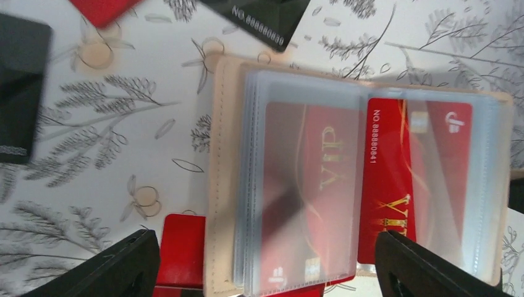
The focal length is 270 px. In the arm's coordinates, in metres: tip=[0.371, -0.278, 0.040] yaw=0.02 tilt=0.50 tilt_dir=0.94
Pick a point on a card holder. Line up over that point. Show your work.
Card holder: pixel (350, 160)
Going straight down, the gripper lands at: (255, 229)
Offset right in the picture ≈ 0.050 m
Offset up in the picture ≈ 0.026 m
Picture right, in the arm's axes = (cos(yaw), sin(yaw)) = (cos(0.02), sin(0.02)) = (1.000, 0.020)
Picture up, in the arm's axes = (-sin(yaw), cos(yaw)) = (-0.020, 1.000)
Move = offset right × picture right + offset up × picture up = 0.050 × (1.000, 0.020) + 0.026 × (-0.020, 1.000) = (0.049, 0.027) m
New position = tip + move = (0.371, -0.278) + (0.049, 0.027) = (0.420, -0.251) m
Distance to move = √(0.049² + 0.027²) = 0.056 m
Lined up to begin with (within 0.02 m)? 0.056 ≥ 0.02, so no
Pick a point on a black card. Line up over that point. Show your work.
Black card: pixel (24, 34)
Going straight down, the gripper lands at: (255, 229)
Offset right in the picture ≈ -0.083 m
Offset up in the picture ≈ 0.078 m
Picture right, in the arm's axes = (cos(yaw), sin(yaw)) = (cos(0.02), sin(0.02)) = (1.000, 0.020)
Picture up, in the arm's axes = (-sin(yaw), cos(yaw)) = (-0.020, 1.000)
Move = offset right × picture right + offset up × picture up = -0.083 × (1.000, 0.020) + 0.078 × (-0.020, 1.000) = (-0.085, 0.076) m
New position = tip + move = (0.371, -0.278) + (-0.085, 0.076) = (0.286, -0.202) m
Distance to move = √((-0.085)² + 0.076²) = 0.114 m
Lined up to begin with (within 0.02 m)? 0.114 ≥ 0.02, so no
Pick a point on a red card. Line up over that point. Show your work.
Red card: pixel (101, 12)
Going straight down, the gripper lands at: (255, 229)
Offset right in the picture ≈ -0.057 m
Offset up in the picture ≈ 0.089 m
Picture right, in the arm's axes = (cos(yaw), sin(yaw)) = (cos(0.02), sin(0.02)) = (1.000, 0.020)
Picture up, in the arm's axes = (-sin(yaw), cos(yaw)) = (-0.020, 1.000)
Move = offset right × picture right + offset up × picture up = -0.057 × (1.000, 0.020) + 0.089 × (-0.020, 1.000) = (-0.059, 0.088) m
New position = tip + move = (0.371, -0.278) + (-0.059, 0.088) = (0.312, -0.190) m
Distance to move = √((-0.059)² + 0.088²) = 0.106 m
Lined up to begin with (within 0.02 m)? 0.106 ≥ 0.02, so no
